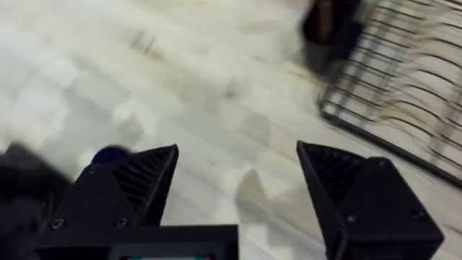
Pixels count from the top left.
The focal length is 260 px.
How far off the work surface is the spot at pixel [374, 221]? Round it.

Its height is 35 centimetres.

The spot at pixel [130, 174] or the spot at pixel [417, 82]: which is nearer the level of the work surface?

It's the spot at pixel [417, 82].

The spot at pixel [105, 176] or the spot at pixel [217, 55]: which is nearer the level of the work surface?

The spot at pixel [217, 55] is lower.

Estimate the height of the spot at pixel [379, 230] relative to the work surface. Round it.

It's 35 centimetres up.

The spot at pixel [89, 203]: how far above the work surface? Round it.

Its height is 36 centimetres.

